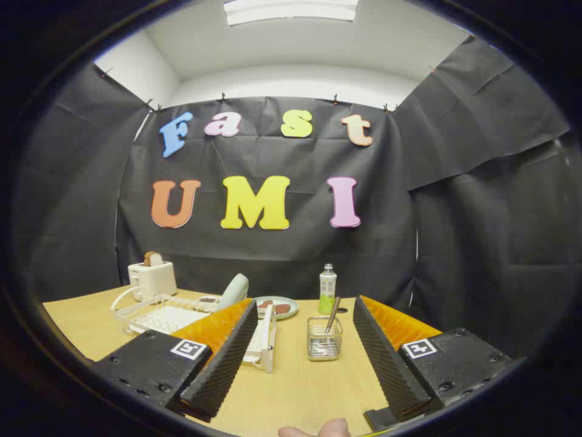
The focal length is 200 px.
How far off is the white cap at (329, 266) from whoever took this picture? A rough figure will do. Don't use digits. Twenty-six inches.
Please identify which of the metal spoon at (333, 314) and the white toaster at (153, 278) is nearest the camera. The metal spoon.
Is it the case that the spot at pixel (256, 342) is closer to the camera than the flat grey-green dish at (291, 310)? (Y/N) Y.
